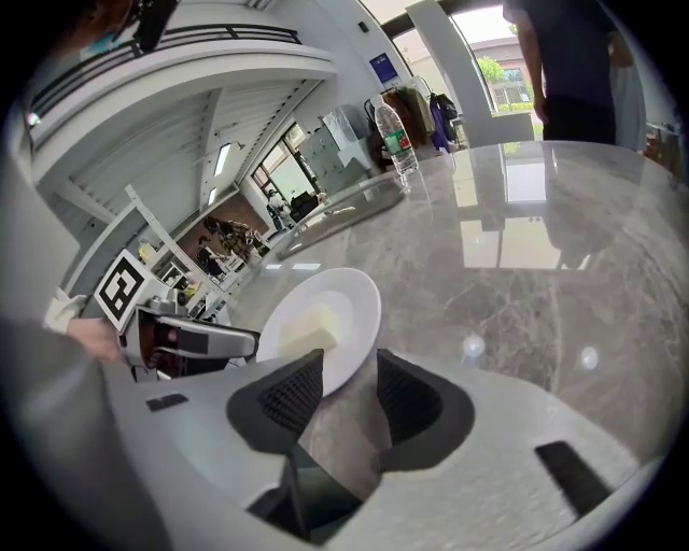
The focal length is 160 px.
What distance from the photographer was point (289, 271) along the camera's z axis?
31.7 cm

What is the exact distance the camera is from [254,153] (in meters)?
3.79

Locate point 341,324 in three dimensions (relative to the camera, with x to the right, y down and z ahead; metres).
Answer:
(-0.004, 0.052, 0.145)

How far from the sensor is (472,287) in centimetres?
11.2

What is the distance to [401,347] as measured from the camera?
0.11 m

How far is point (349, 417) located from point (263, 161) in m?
6.04

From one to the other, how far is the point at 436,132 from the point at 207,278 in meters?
3.21

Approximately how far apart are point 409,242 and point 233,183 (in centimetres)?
681.6

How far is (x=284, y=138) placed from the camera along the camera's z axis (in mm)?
3476

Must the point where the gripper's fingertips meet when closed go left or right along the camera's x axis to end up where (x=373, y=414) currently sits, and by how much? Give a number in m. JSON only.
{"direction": "right", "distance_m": 0.024}

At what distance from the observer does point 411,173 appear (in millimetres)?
395

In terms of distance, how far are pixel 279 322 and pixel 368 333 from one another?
0.405ft

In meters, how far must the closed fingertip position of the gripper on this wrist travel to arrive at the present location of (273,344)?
0.10

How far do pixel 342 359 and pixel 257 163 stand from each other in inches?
238.72

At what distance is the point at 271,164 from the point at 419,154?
13.890 ft

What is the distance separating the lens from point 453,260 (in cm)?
14.0

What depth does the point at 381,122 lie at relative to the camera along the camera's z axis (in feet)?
1.09

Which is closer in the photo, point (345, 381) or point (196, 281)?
point (345, 381)

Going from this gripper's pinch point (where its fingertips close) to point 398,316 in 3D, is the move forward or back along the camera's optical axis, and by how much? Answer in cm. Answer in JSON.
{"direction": "forward", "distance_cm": 2.4}

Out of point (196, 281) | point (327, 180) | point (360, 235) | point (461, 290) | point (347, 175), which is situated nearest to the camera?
point (461, 290)

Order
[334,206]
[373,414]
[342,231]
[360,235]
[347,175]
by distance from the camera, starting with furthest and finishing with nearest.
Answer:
[347,175] > [334,206] > [342,231] > [360,235] > [373,414]

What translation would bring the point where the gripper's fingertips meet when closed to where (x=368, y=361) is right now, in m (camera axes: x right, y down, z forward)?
(0.024, 0.018, 0.007)

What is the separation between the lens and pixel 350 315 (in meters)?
0.15

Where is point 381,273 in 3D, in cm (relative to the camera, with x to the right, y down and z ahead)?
(4.0, 0.6, 17.9)

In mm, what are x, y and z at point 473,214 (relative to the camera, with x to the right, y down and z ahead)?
(160, -69, 169)

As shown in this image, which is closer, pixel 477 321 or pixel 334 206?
pixel 477 321

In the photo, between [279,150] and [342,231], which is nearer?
[342,231]
